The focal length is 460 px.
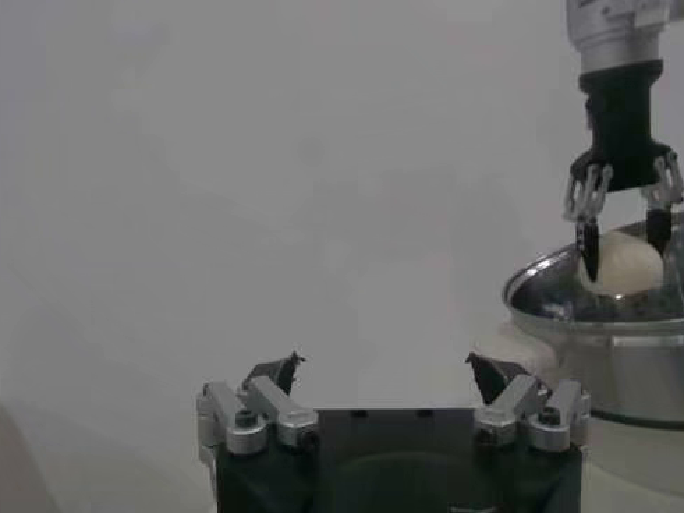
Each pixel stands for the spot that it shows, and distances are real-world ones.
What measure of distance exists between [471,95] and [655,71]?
283 millimetres

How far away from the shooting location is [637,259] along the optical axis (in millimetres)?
420

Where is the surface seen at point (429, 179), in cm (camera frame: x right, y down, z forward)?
(12.4, -10.9, 64.3)

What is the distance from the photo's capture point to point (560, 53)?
0.63 m

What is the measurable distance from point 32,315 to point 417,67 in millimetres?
623

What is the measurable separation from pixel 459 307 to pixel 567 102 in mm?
331

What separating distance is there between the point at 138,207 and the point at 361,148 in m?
0.31

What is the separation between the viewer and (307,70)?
0.61 m

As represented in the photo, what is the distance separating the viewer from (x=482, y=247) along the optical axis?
66.2 centimetres

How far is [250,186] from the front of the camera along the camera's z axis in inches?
24.86

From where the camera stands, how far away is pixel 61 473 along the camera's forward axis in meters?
0.67

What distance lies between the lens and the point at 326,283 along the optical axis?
2.154 ft

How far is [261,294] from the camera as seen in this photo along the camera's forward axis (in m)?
0.65

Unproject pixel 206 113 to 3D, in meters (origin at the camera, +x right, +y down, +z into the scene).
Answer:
(-0.179, -0.189, 0.615)

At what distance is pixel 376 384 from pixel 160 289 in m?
0.34

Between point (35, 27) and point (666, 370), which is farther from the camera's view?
point (35, 27)

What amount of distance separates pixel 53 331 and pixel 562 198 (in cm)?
74.2

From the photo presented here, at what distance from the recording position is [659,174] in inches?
15.48

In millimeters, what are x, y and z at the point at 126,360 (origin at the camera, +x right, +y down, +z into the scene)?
(-303, 146, 653)

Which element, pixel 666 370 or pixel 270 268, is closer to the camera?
pixel 666 370

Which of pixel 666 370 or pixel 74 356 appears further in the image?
pixel 74 356
